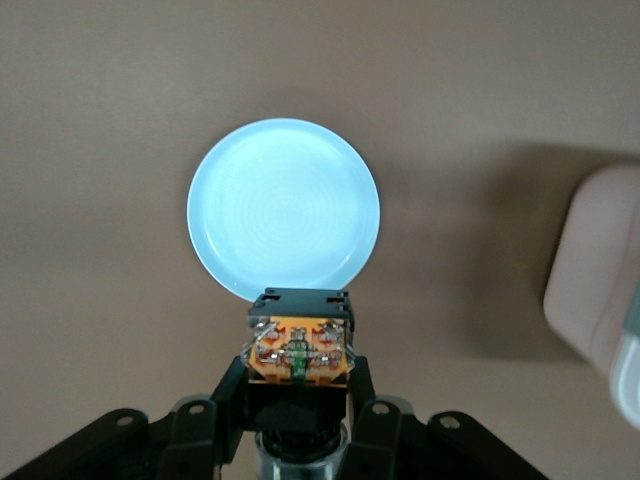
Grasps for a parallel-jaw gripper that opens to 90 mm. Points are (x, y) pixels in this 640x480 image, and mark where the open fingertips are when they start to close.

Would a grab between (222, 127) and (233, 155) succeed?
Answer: Yes

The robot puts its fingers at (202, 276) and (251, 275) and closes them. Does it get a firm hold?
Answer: No

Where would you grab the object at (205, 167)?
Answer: [[214, 294], [239, 256]]

